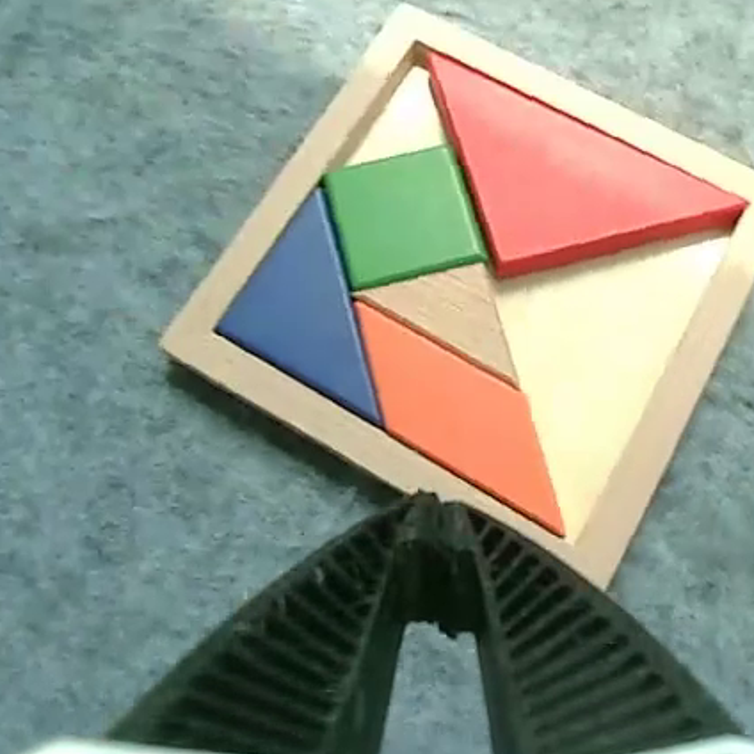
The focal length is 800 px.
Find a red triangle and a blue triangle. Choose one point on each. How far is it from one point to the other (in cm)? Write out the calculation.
Red triangle: at (564, 194), depth ≈ 21.0 cm
Blue triangle: at (290, 315), depth ≈ 19.9 cm
Difference in the image plane ≈ 7.6 cm
Depth difference = 21.0 − 19.9 = 1.1 cm
Straight-line distance = √(difference in the image plane² + depth difference²) = √(7.6² + 1.1²) = 7.7 cm
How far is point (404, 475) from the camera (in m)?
0.19
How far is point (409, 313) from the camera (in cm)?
19.9
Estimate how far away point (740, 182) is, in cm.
21.4
